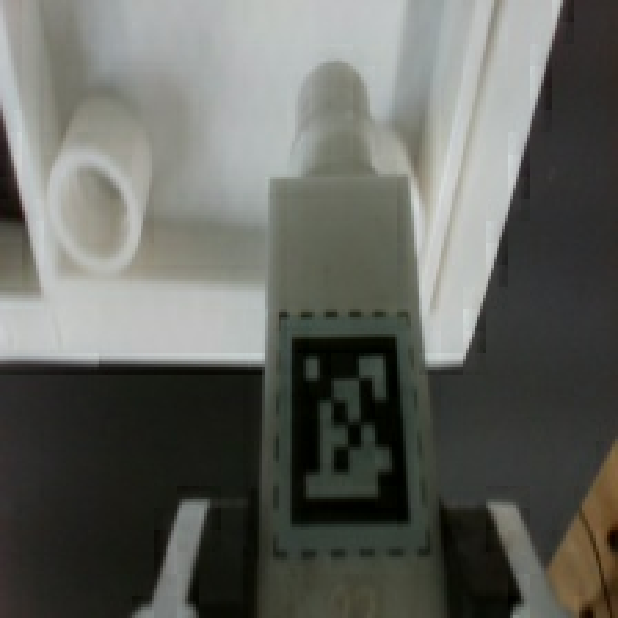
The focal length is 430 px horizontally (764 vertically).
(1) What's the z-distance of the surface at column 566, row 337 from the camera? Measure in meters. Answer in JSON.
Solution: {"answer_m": 0.248}
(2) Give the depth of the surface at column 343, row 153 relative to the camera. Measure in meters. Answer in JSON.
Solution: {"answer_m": 0.100}
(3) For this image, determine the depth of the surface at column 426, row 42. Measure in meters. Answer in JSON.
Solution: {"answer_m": 0.176}
